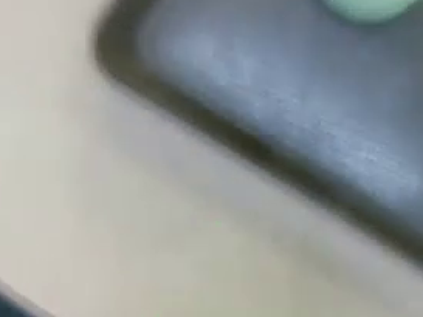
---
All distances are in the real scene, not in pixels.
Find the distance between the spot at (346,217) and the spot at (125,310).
I'd say 6.1 inches.
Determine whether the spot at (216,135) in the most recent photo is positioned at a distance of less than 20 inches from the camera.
yes
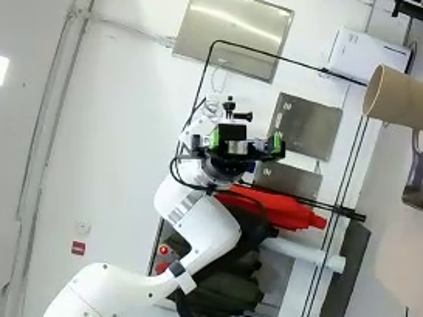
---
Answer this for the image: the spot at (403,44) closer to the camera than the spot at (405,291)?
no
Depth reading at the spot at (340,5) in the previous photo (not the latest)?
Maybe 12.5 inches.
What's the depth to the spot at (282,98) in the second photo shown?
Its depth is about 170.9 inches.
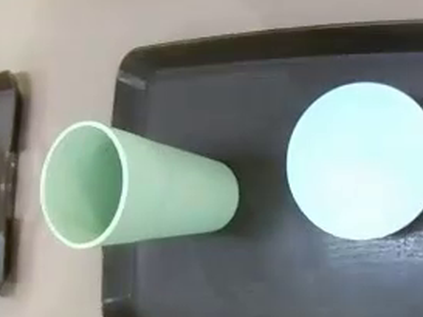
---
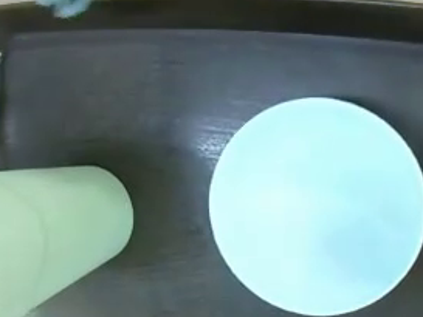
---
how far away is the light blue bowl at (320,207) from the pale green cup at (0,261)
Estimated: 6.2 inches.
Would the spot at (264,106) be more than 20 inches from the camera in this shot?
no
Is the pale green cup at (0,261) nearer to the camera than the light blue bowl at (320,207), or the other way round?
The pale green cup is closest.
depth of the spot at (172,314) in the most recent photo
Depth: 14.7 inches.
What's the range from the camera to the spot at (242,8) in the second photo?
The camera is 169.7 inches from the spot at (242,8) in the second photo.
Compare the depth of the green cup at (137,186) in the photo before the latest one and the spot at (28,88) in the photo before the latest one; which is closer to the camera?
Going with the green cup at (137,186) in the photo before the latest one.
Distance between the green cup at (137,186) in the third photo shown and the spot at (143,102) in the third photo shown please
Close to 8.8 inches.
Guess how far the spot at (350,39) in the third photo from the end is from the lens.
That's 169.0 inches.
